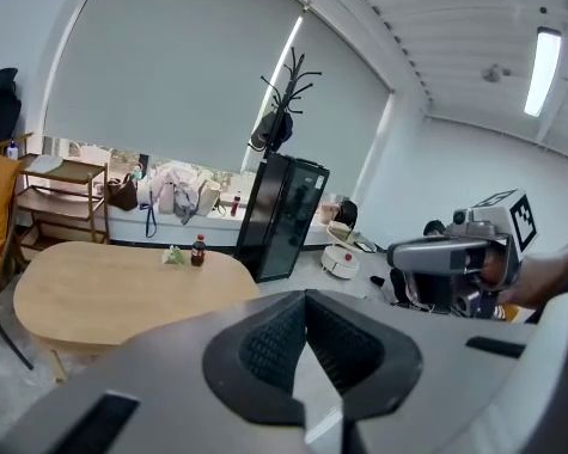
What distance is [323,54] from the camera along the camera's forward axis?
129.5cm

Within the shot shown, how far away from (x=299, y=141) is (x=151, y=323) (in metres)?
1.782

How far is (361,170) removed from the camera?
2.409 metres

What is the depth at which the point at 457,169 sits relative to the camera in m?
2.050

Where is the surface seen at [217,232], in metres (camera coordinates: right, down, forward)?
(-0.594, 0.057, 1.580)

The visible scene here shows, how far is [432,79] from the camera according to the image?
1537mm

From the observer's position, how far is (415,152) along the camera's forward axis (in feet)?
8.436

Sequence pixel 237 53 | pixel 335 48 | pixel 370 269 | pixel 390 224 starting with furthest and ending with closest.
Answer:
pixel 390 224
pixel 370 269
pixel 335 48
pixel 237 53

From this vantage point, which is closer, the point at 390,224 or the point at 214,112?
the point at 214,112

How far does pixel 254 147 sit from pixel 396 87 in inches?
96.26

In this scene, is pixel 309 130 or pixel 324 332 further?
pixel 309 130

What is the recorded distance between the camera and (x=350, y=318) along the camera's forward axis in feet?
0.257

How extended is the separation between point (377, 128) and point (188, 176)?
8.255 ft

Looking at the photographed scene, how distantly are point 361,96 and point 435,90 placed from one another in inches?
55.86

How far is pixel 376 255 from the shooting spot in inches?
112.95

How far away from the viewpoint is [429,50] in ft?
3.574

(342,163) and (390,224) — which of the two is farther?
(390,224)

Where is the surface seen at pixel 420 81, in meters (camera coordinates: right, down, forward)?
(2.031, -2.115, 1.713)

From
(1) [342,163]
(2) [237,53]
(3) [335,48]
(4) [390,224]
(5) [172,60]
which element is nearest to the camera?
(5) [172,60]

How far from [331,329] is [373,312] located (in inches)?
0.90

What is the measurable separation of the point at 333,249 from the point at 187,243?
1566 millimetres

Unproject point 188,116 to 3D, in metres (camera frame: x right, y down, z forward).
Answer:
(-0.774, -0.837, 1.174)

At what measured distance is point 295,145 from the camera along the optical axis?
1.692m
